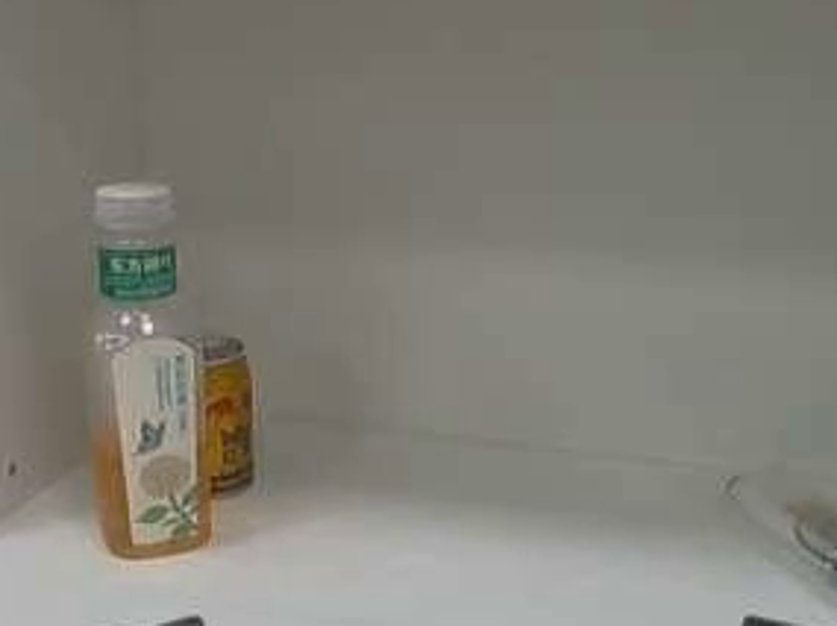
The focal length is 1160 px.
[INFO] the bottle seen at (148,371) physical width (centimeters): 5.8
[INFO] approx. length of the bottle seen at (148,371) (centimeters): 20.5
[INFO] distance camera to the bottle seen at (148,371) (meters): 0.607
